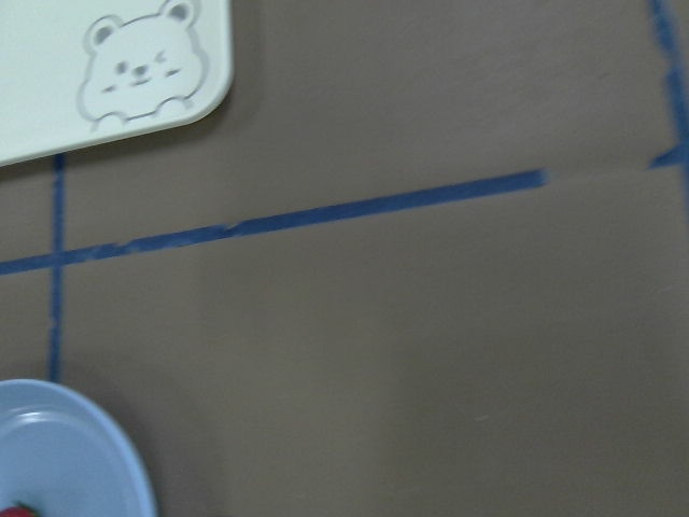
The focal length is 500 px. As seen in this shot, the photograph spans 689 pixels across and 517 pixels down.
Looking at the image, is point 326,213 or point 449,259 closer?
point 449,259

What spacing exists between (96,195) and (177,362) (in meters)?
0.134

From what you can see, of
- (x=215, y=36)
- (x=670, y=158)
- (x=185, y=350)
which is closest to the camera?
(x=670, y=158)

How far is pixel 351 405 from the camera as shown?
0.940 ft

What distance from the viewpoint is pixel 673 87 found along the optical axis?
10.61 inches

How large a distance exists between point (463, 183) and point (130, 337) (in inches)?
9.20

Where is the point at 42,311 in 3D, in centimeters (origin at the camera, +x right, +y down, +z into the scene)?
(-21.2, 3.8, 34.8)

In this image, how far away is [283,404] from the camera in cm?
29.6

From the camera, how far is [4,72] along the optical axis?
38.6 centimetres

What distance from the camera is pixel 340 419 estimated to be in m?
0.287

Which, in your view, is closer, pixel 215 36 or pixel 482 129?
pixel 482 129

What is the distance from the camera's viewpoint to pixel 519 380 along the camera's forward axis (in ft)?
0.878

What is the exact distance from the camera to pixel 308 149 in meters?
0.317

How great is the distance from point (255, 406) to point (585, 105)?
25.8 cm

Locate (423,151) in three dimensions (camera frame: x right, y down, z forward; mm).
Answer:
(47, -63, 298)

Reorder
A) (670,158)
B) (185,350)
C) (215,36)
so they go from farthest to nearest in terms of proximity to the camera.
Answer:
(215,36), (185,350), (670,158)

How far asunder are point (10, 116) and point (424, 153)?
0.316m

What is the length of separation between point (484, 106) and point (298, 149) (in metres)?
0.117

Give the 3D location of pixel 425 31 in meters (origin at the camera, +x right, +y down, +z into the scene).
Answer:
(0.050, -0.140, 0.309)

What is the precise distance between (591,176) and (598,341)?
9.0cm

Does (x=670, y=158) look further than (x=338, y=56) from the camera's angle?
No

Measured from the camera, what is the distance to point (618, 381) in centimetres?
25.6

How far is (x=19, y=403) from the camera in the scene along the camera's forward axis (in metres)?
0.324
